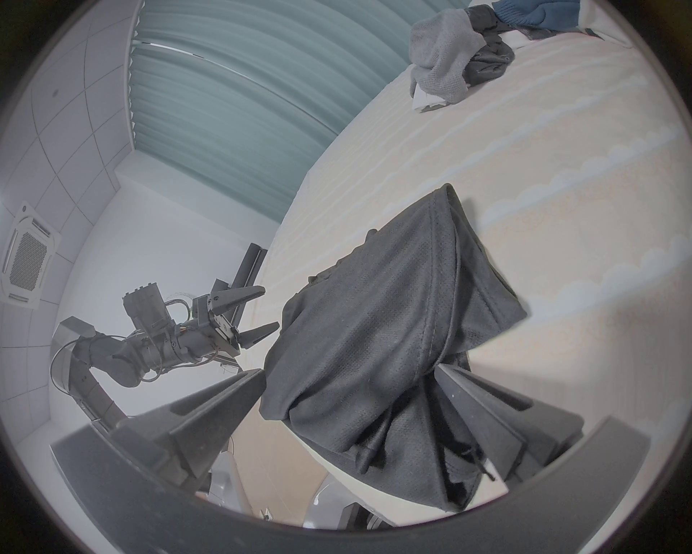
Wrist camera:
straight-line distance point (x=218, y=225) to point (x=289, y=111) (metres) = 1.66
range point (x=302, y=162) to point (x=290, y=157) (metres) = 0.13
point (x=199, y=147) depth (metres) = 1.48
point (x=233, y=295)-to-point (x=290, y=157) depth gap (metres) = 1.34
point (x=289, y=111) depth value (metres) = 1.16
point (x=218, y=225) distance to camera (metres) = 2.10
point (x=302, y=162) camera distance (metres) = 1.59
